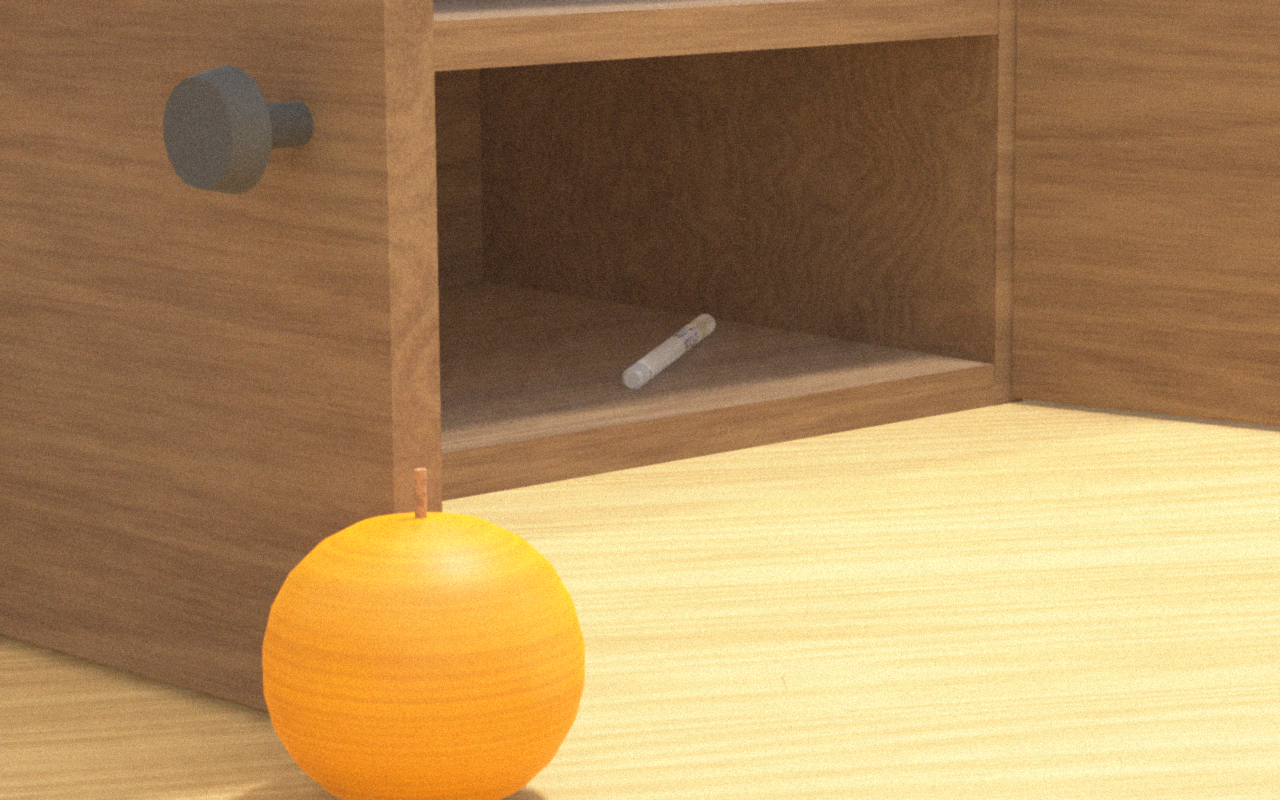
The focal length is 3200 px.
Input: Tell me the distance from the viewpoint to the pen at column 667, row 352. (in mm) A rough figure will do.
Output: 1128 mm.
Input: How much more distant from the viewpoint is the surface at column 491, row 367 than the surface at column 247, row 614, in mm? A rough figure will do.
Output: 399 mm.
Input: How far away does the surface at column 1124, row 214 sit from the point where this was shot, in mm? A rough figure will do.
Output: 1105 mm.
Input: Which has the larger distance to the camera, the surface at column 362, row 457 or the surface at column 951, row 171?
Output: The surface at column 951, row 171.
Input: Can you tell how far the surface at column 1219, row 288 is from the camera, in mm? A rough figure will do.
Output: 1089 mm.
